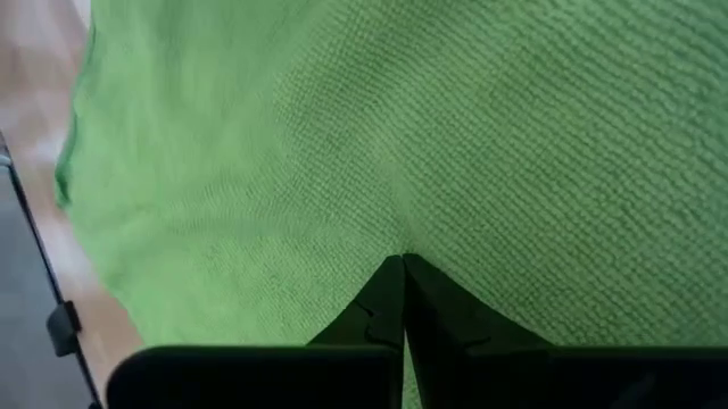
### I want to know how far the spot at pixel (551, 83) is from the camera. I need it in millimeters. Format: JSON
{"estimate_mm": 78}

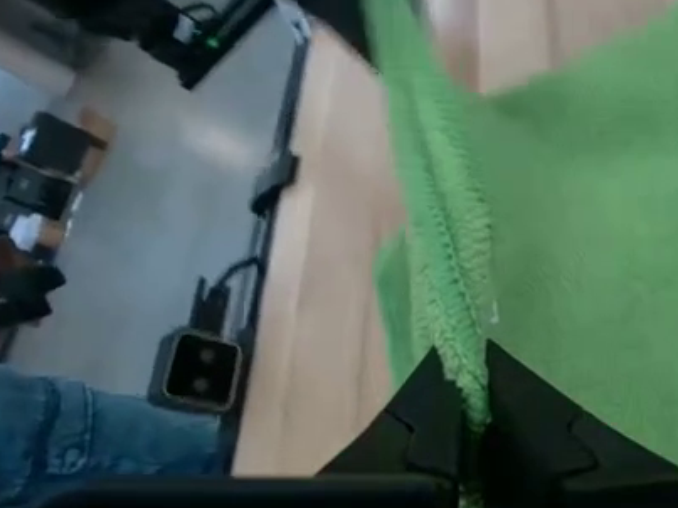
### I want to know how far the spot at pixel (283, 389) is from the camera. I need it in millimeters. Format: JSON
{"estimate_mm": 297}

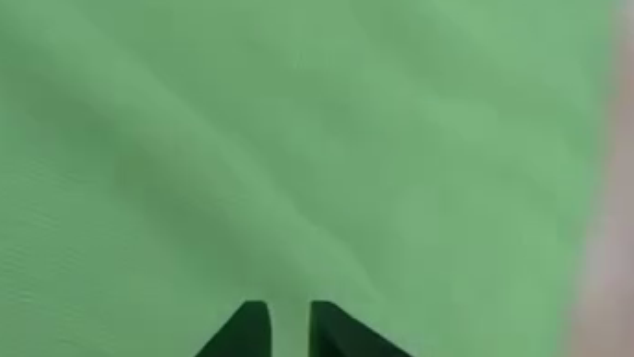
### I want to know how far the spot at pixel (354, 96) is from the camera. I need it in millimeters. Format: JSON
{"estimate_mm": 195}

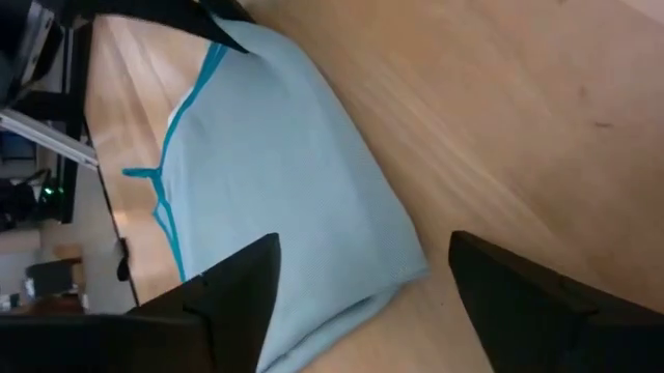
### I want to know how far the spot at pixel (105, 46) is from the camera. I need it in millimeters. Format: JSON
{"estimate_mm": 394}

